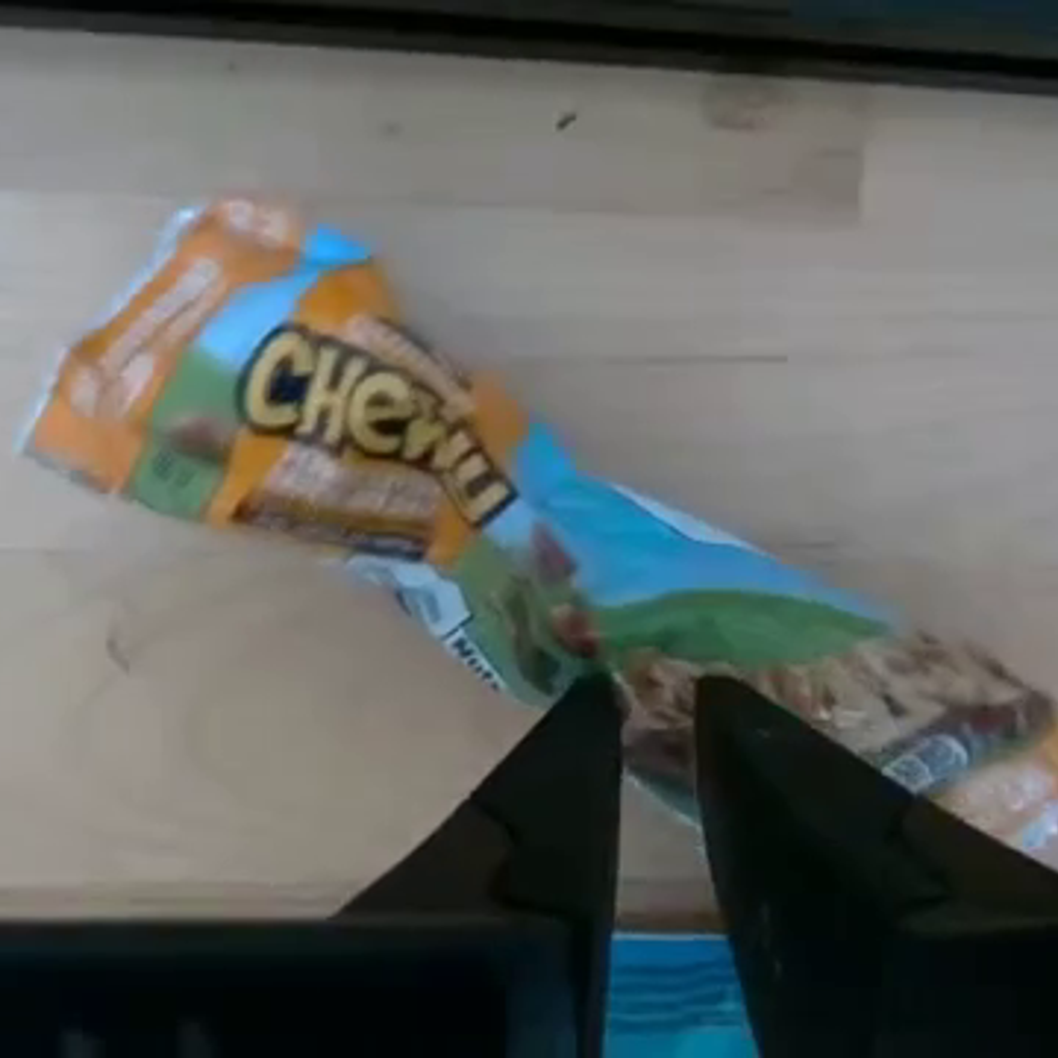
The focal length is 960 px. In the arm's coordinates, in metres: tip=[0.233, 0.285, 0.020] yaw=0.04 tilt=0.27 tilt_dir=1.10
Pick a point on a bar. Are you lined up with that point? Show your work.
Bar: at (553, 559)
Going straight down, the gripper lands at: (637, 690)
Error right in the picture ≈ -0.009 m
Error up in the picture ≈ 0.016 m
Picture right, in the arm's axes = (cos(yaw), sin(yaw)) = (cos(0.04), sin(0.04)) = (0.999, 0.040)
Picture up, in the arm's axes = (-sin(yaw), cos(yaw)) = (-0.040, 0.999)
Move = error right * picture right + error up * picture up = -0.009 * (0.999, 0.040) + 0.016 * (-0.040, 0.999) = (-0.010, 0.016) m
Target = tip + move = (0.233, 0.285) + (-0.010, 0.016) = (0.223, 0.301) m
Length of the move = sqrt((-0.010)^2 + 0.016^2) = 0.019 m
Lined up (within 0.02 m)? 0.019 < 0.02, so yes
